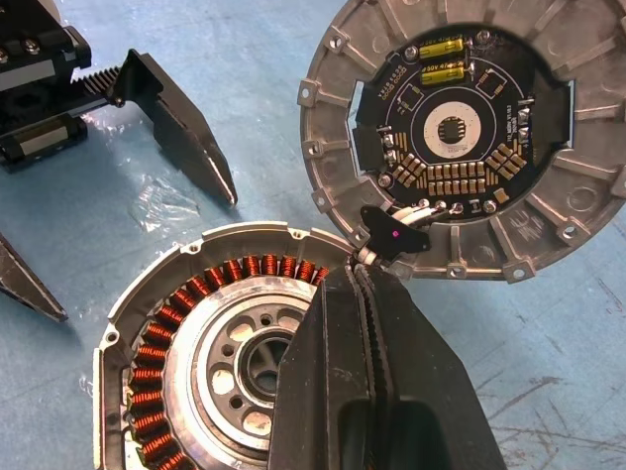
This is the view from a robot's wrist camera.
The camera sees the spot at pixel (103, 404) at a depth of 94 mm.
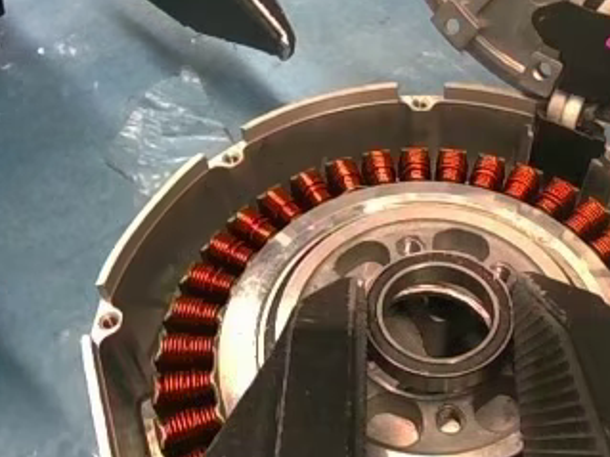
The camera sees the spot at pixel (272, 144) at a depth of 125 mm.
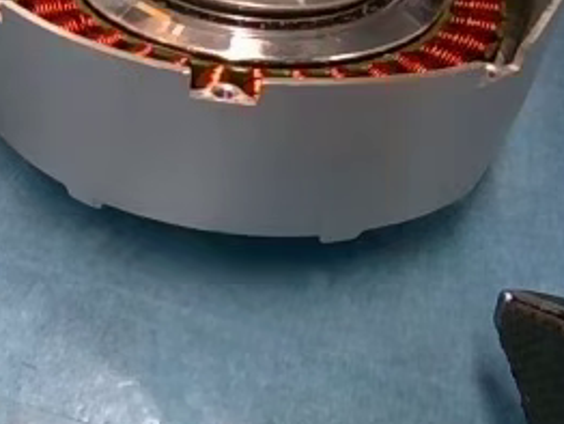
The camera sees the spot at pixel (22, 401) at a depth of 99 mm.
